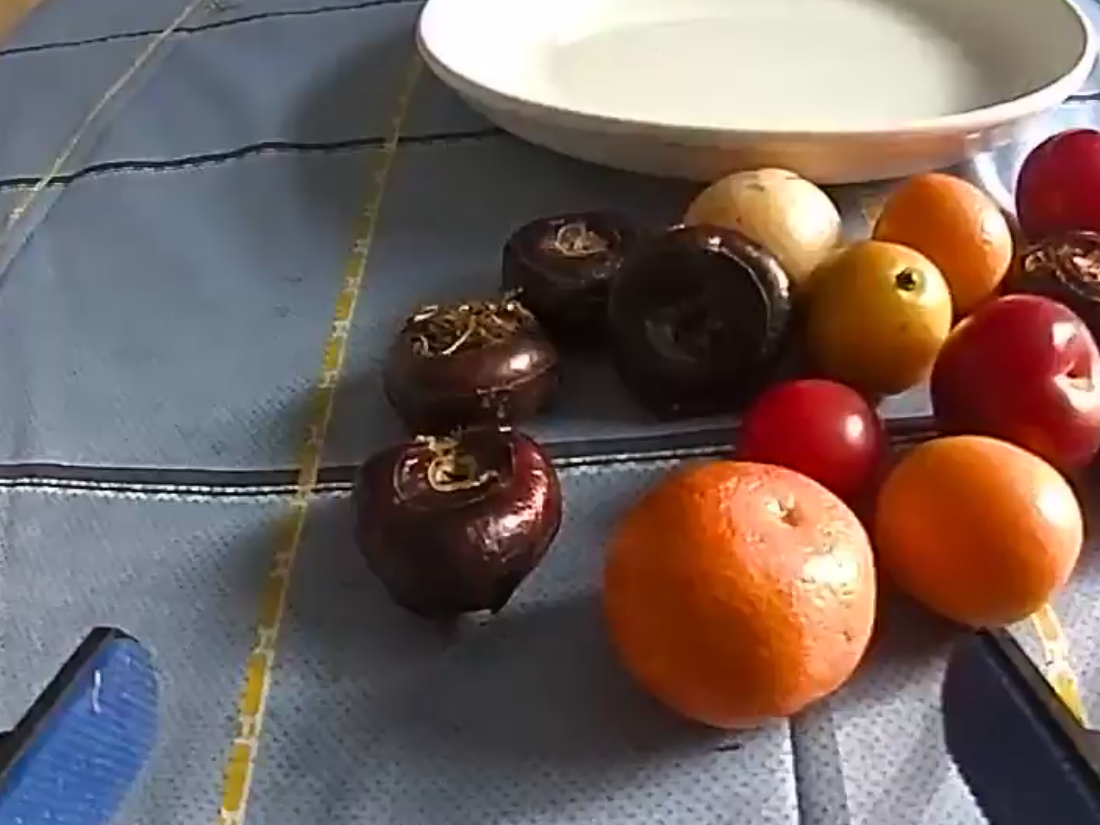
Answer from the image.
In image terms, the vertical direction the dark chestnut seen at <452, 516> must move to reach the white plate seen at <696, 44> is up.
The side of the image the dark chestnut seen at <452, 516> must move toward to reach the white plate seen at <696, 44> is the right.
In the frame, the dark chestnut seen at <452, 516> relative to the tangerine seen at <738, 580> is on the left.
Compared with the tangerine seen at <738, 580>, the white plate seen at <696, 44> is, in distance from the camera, farther.
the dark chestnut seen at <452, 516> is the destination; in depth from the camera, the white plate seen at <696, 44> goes closer
